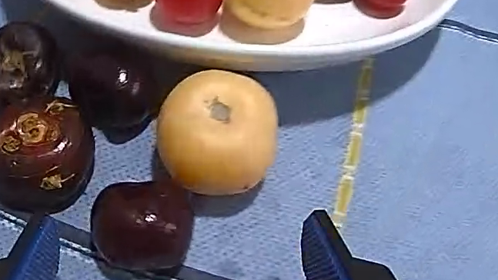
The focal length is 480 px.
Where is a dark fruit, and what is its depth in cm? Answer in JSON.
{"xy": [138, 221], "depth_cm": 13.6}
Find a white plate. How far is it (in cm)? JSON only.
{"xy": [326, 24], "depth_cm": 21.1}
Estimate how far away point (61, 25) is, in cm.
22.2
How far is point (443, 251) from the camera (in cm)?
14.9
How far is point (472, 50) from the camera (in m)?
0.216
